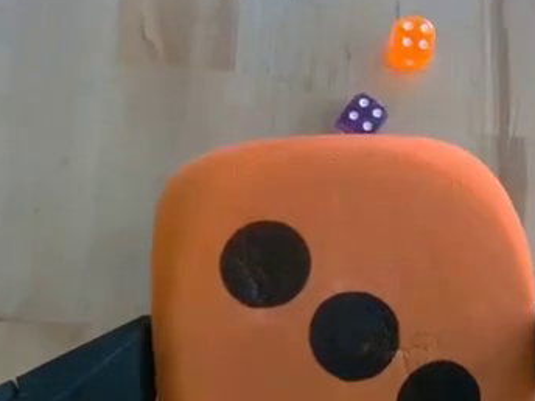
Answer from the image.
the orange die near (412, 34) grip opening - 16 mm
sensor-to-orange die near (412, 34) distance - 176 mm
